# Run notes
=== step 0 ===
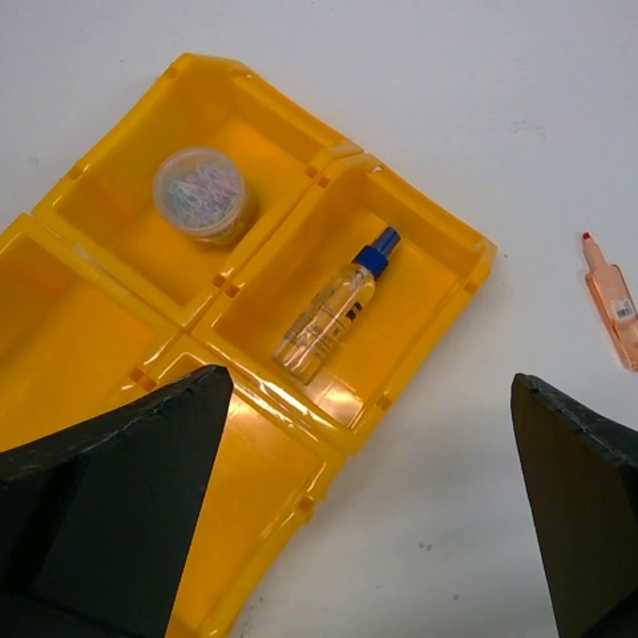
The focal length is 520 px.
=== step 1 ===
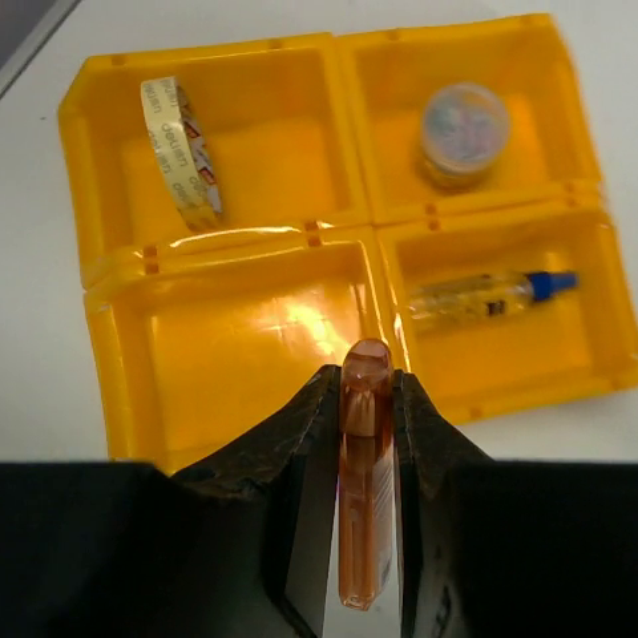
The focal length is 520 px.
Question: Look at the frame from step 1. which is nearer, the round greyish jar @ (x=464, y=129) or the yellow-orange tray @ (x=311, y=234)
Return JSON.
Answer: {"estimate": "yellow-orange tray"}

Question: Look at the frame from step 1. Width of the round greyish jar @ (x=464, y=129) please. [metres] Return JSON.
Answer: {"estimate_m": 0.058}

